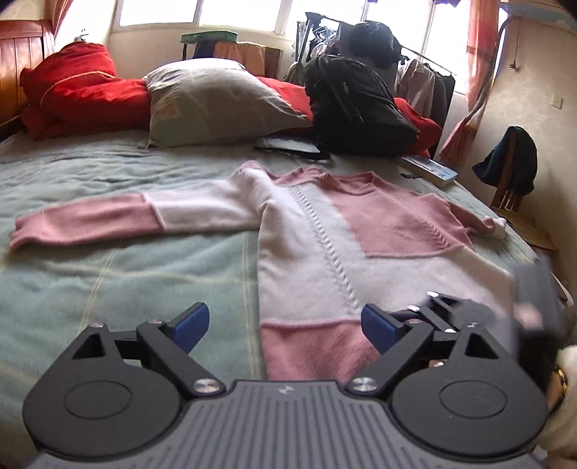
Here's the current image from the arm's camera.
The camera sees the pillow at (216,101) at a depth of sixty-three centimetres.
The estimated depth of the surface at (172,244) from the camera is thirty centimetres.
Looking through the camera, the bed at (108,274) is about twenty-four centimetres away.
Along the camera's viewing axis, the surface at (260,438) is four centimetres out.
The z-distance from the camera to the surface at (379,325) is twelve centimetres.
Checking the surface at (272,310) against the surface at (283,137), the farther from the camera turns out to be the surface at (283,137).
